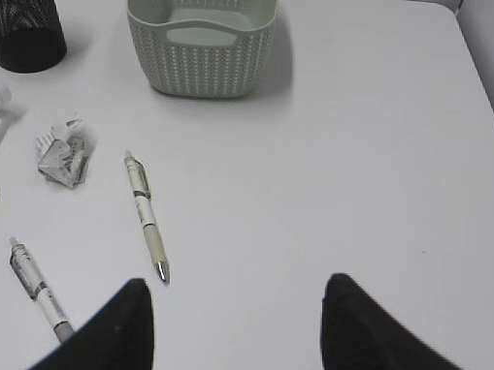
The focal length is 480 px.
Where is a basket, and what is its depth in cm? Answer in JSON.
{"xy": [206, 48], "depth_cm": 44.8}
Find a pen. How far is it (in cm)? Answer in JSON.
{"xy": [139, 181], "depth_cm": 42.9}
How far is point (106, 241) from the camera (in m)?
0.400
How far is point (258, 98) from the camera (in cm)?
52.2
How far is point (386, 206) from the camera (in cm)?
44.2
